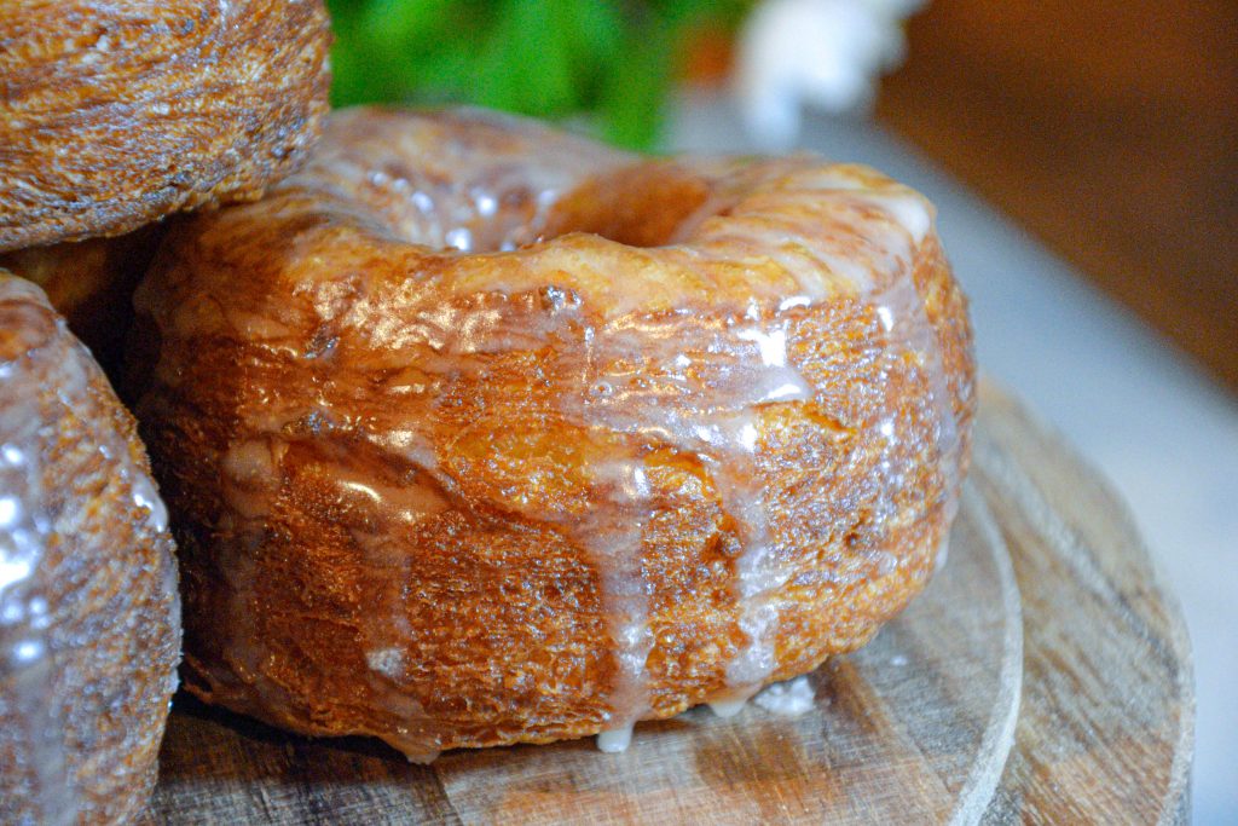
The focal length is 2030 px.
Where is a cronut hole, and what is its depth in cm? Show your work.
Position in the image: (584, 211)
Endpoints: (411, 238), (709, 194)
Span in the image = sqrt((709 - 411)^2 + (238 - 194)^2) = 301 px
Physical span: about 3.4 cm
Depth = focal length * physical span / span in the image = 2030 * 3.4 / 301 = 22.9 cm
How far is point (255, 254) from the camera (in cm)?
19.3
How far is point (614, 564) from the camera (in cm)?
18.7
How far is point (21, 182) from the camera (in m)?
0.173
